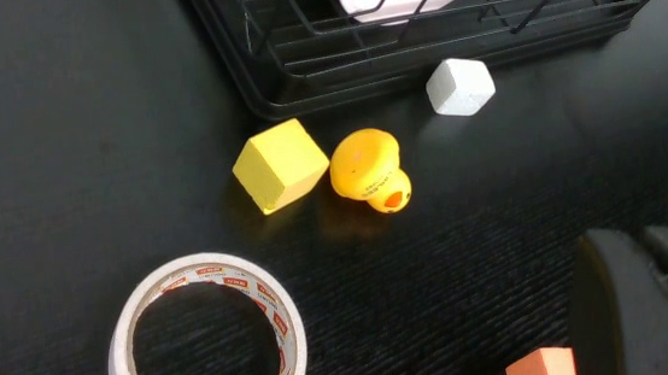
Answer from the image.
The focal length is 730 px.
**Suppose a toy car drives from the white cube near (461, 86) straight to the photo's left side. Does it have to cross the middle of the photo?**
Yes

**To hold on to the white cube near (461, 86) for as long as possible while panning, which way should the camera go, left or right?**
Right

